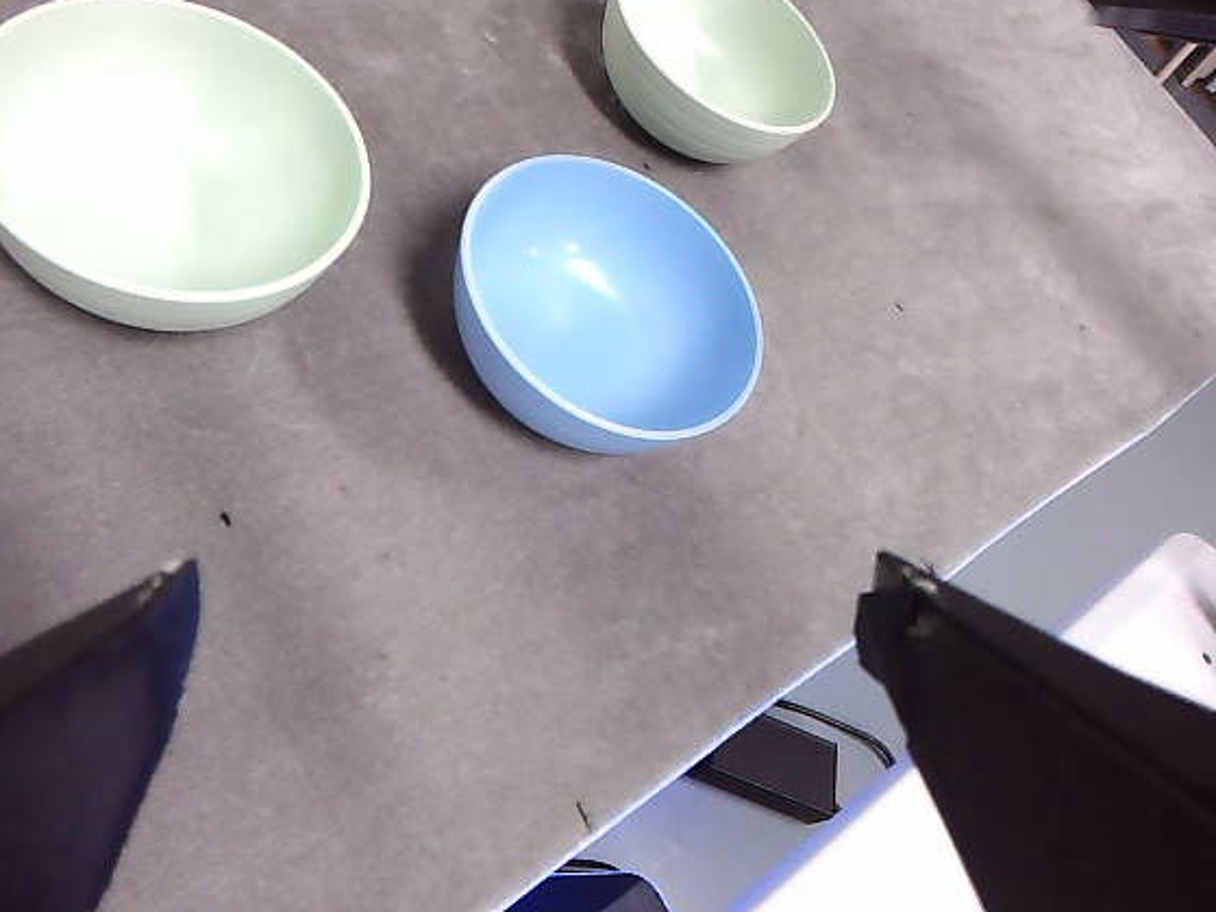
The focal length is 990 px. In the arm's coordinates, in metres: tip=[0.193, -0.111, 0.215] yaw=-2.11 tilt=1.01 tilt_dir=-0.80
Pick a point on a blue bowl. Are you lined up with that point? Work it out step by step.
Blue bowl: pixel (610, 323)
Going straight down, the gripper lands at: (270, 856)
Gap right in the picture ~ 0.120 m
Gap up in the picture ~ 0.227 m
Picture right, in the arm's axes = (cos(yaw), sin(yaw)) = (cos(-2.11), sin(-2.11)) = (-0.513, -0.858)
Picture up, in the arm's axes = (-sin(yaw), cos(yaw)) = (0.858, -0.513)
Move = gap right * picture right + gap up * picture up = 0.120 * (-0.513, -0.858) + 0.227 * (0.858, -0.513) = (0.133, -0.219) m
Goal = tip + move = (0.193, -0.111) + (0.133, -0.219) = (0.326, -0.330) m
Length of the move = sqrt(0.133**2 + (-0.219)**2) = 0.256 m
Lined up (within 0.02 m)? 0.256 >= 0.02, so no
